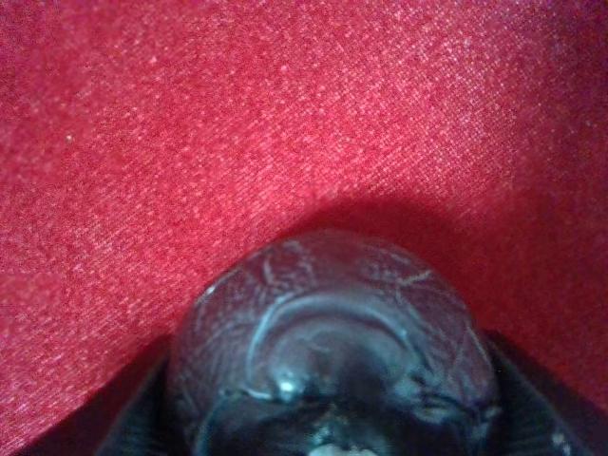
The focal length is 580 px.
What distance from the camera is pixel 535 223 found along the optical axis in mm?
127

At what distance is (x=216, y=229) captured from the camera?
13.0 centimetres

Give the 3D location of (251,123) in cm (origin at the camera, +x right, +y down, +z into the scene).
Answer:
(-1.1, -2.2, 12.8)

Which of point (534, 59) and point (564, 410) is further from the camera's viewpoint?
point (534, 59)

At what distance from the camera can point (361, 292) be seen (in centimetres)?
8.7

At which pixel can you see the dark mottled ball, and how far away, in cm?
[332, 351], 8.2 cm

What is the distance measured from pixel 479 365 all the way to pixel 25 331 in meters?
0.101

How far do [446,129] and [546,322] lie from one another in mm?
48

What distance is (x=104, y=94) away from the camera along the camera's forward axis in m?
0.129

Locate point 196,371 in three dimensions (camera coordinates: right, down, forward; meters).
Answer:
(-0.016, 0.022, 0.087)

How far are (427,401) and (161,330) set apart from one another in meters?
0.070

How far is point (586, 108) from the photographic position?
0.410 ft

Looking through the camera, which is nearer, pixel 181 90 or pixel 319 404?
pixel 319 404

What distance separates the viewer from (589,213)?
0.414ft

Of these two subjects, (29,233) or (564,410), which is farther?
(29,233)

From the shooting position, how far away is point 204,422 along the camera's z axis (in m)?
0.083

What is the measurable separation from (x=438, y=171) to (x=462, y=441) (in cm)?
6.1

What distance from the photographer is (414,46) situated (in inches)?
4.95
